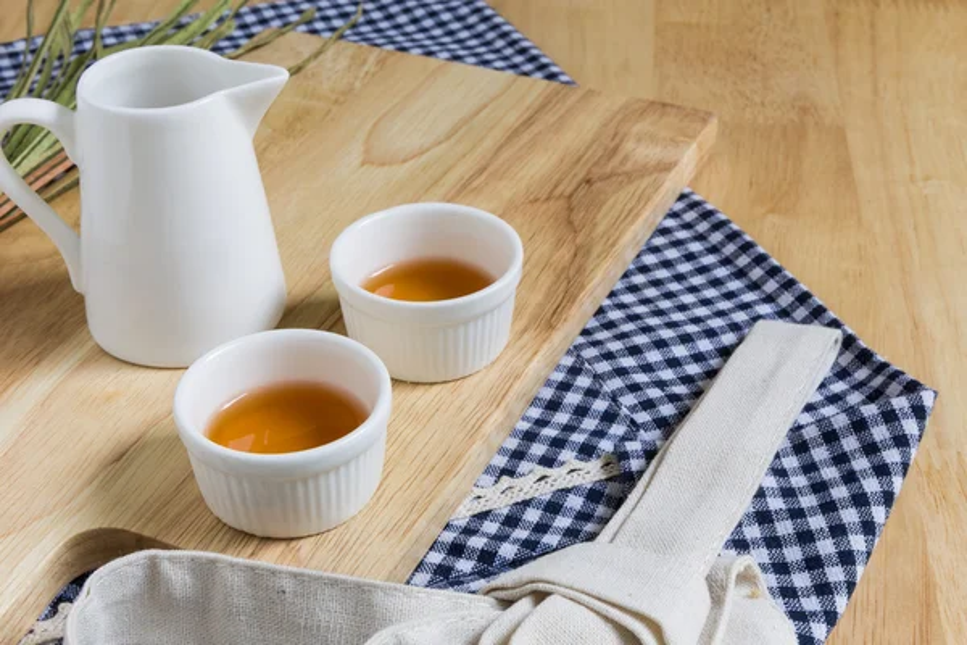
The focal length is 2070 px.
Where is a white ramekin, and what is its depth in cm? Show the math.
Location: (286, 474)
Edge pixels: (282, 329), (287, 536)
Apparent size = √((287 - 282)² + (536 - 329)²) = 207 px
Actual size ≈ 6.2 cm
Depth = focal length × actual size / apparent size = 2070 × 6.2 / 207 = 62.0 cm
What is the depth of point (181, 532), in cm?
62.8
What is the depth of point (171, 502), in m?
0.636
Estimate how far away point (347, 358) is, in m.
0.638
